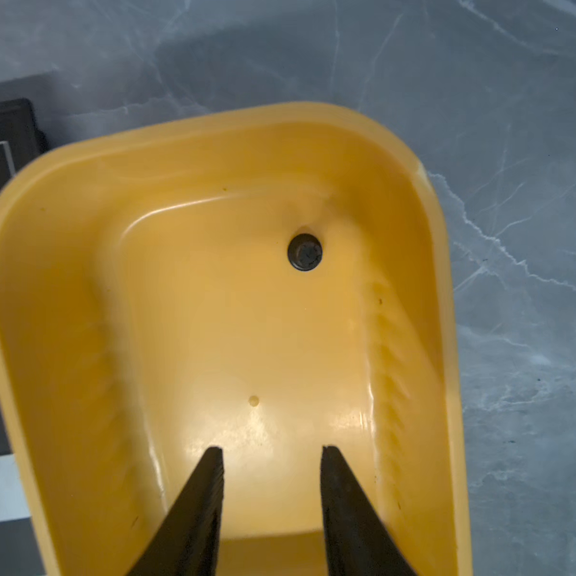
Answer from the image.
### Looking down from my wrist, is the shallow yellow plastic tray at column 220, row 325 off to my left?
yes

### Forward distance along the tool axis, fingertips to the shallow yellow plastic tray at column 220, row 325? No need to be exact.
approx. 3 in

